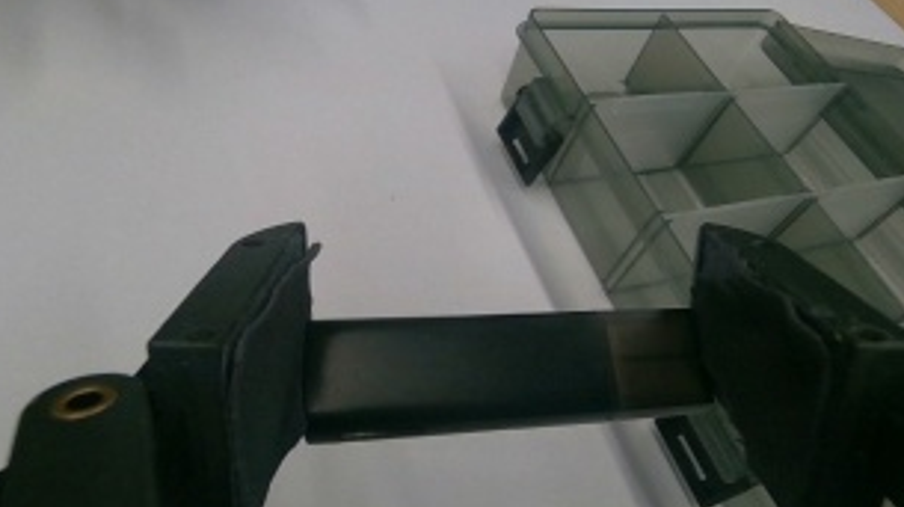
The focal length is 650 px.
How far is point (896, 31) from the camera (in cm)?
40.1
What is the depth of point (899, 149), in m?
0.243
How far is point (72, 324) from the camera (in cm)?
16.9
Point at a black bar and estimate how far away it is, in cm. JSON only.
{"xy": [454, 375], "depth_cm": 8.3}
